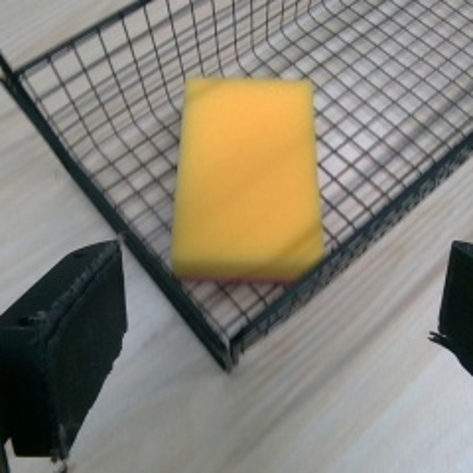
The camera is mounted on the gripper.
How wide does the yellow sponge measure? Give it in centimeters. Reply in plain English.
Best guess: 6.7 cm.
